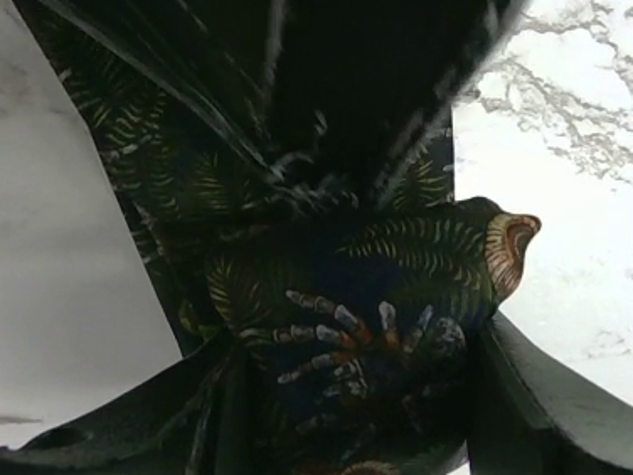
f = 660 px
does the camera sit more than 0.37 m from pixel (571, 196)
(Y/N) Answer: N
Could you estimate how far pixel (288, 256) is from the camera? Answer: 11.4 cm
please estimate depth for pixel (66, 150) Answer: 14.5 cm
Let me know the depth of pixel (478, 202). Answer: 12.0 cm
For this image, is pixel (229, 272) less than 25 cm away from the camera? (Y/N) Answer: Y
